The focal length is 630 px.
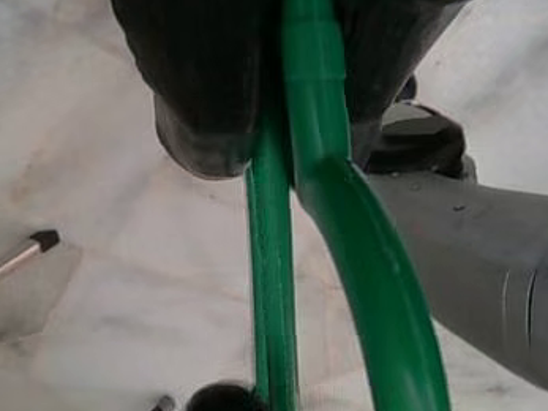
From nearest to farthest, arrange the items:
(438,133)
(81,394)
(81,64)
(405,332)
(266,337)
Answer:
(405,332) → (266,337) → (438,133) → (81,64) → (81,394)

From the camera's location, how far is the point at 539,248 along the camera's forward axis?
0.268m

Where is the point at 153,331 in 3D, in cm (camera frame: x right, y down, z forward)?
(-18.4, 19.2, 94.3)

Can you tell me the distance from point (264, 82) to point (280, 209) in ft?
0.056

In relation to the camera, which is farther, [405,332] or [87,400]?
[87,400]

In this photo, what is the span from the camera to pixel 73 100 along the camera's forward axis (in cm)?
76.9

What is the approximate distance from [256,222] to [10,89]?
29.80 inches

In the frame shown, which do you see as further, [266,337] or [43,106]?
[43,106]

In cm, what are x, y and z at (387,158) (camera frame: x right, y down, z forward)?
(6.9, -2.9, 40.5)

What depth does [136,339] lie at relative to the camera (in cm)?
94.4

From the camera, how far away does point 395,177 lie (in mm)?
393

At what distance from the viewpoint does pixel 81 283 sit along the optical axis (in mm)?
886

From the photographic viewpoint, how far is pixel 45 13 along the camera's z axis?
72.0 cm

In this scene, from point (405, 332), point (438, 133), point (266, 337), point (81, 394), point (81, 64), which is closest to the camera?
point (405, 332)

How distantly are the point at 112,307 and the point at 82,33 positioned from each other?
0.399 metres

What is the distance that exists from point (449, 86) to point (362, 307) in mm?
818

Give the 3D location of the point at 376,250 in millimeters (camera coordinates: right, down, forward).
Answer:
(9, 4, 61)

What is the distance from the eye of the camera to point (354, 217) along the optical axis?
0.202 ft

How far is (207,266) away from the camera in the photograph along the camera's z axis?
0.906 m

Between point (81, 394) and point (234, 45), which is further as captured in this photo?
point (81, 394)

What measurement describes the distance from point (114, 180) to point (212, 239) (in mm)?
162

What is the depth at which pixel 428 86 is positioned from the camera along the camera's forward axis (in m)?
0.830

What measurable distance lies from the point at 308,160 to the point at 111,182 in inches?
31.20
